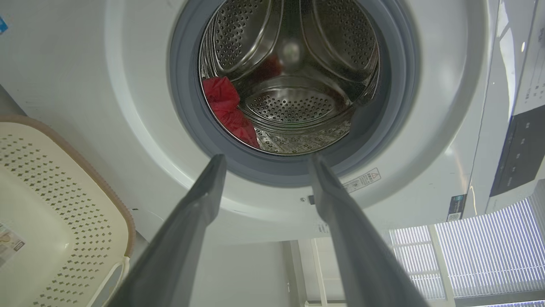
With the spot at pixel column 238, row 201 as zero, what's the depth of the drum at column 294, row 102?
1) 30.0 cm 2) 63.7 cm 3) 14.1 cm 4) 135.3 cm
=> 1) 30.0 cm
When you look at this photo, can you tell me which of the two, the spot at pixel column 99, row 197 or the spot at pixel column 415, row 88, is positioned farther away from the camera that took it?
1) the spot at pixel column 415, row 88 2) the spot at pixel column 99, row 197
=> 2) the spot at pixel column 99, row 197
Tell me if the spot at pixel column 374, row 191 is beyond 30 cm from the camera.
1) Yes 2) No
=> 1) Yes
